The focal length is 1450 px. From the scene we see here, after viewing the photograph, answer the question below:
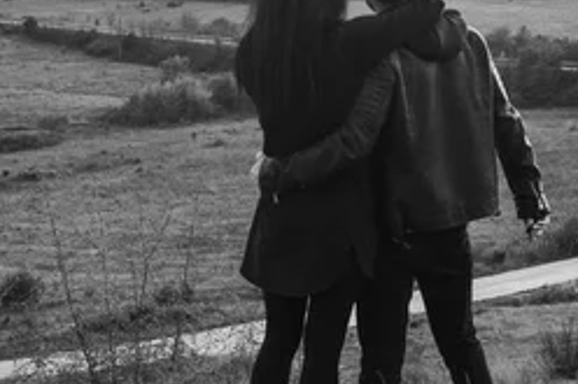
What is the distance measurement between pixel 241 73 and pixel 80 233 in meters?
34.8

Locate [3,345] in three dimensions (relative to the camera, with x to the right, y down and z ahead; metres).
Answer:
(-4.94, 2.66, 25.22)

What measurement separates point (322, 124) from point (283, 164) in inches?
7.3

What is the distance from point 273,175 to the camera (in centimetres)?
483

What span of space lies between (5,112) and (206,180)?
1704 cm

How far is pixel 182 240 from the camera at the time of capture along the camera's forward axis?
124 feet

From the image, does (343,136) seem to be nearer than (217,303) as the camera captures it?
Yes

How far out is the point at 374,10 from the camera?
5004 mm

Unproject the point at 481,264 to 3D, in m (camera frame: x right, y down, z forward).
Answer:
(4.39, 1.65, 33.05)

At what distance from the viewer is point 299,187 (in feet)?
15.7

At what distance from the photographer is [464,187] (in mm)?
4882

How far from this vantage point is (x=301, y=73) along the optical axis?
480 centimetres

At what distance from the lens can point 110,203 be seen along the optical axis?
43.7m

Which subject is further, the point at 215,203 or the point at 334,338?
the point at 215,203

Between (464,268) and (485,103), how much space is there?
1.88 ft

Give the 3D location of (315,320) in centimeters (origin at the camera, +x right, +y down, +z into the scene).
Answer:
(9, 44, 496)

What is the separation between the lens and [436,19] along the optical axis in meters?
4.84

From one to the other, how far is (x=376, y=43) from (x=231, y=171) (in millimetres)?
43222

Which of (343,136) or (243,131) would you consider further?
(243,131)

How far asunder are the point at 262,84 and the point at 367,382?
109 cm

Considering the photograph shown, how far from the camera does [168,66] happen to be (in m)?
70.4

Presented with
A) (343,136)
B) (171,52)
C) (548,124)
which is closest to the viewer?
(343,136)

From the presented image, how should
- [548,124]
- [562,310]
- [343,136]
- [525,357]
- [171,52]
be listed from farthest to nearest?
1. [171,52]
2. [548,124]
3. [562,310]
4. [525,357]
5. [343,136]
